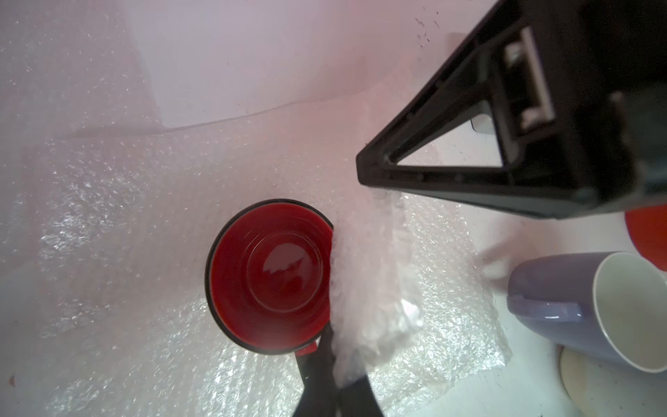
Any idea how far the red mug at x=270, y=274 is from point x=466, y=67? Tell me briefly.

It's about 206 millimetres.

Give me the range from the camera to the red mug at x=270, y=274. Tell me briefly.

About 223 millimetres.

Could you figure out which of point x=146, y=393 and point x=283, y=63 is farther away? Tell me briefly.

Point x=283, y=63 is more distant.

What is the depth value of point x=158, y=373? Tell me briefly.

195 millimetres or so.

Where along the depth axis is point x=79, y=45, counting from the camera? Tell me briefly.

About 248 millimetres from the camera.

